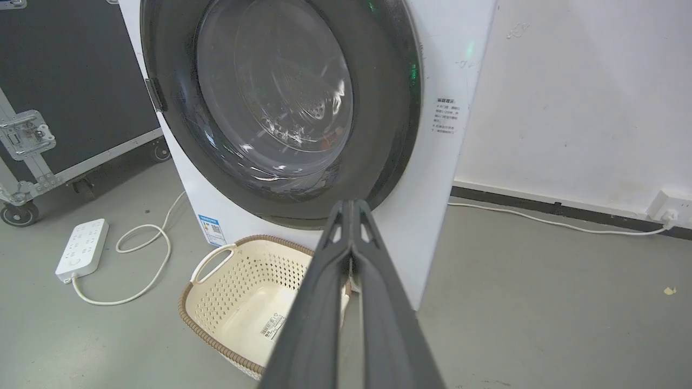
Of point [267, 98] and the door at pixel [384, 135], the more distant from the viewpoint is point [267, 98].
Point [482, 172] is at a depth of 35.8 inches.
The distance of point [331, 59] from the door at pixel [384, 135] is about 5.6 inches.
